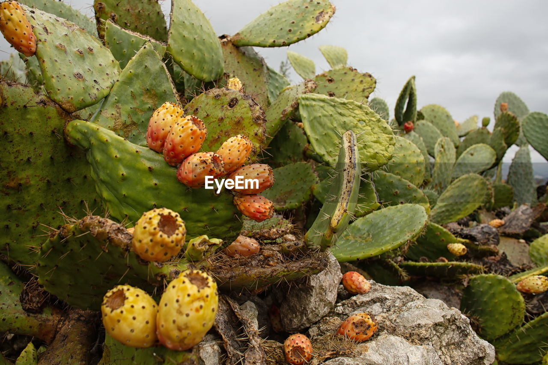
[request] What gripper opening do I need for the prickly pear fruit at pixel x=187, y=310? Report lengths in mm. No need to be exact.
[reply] About 49 millimetres
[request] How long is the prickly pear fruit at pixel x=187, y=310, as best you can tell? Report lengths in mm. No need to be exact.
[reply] About 71 millimetres
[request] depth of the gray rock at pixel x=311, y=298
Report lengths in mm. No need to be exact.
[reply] About 708 millimetres
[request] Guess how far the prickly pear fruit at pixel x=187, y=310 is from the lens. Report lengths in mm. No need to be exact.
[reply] About 414 millimetres
